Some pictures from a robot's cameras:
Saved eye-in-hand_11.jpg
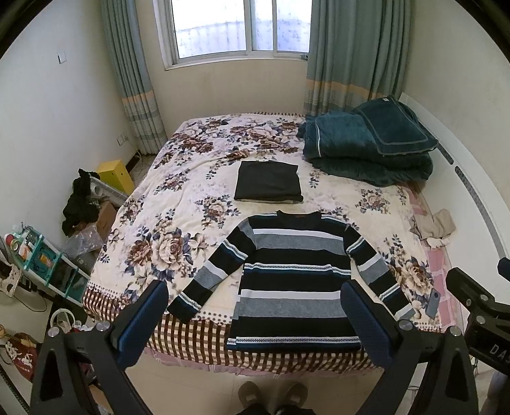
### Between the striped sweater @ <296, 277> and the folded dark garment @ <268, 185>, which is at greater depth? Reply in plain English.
The folded dark garment, by depth.

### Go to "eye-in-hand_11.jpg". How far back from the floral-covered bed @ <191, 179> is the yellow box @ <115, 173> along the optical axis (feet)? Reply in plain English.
1.1 feet, approximately.

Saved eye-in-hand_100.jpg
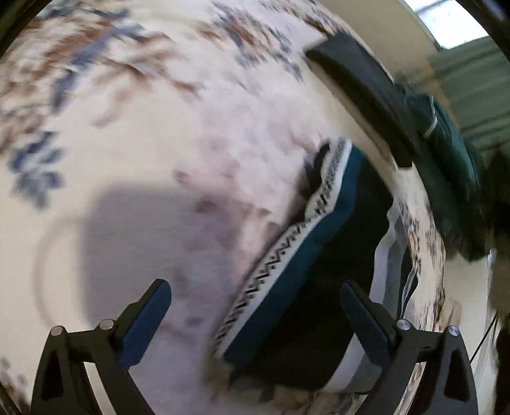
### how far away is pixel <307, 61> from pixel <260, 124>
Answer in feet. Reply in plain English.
approx 0.6 feet

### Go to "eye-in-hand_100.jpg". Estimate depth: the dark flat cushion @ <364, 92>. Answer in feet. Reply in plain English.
Close to 0.9 feet.

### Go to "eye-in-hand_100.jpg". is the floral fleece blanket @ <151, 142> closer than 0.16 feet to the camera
No

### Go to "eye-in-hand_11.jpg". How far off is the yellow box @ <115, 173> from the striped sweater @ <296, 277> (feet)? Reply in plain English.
About 5.3 feet.

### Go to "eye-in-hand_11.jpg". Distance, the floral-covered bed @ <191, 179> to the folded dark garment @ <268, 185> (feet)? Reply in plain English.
Around 1.4 feet, point to point.

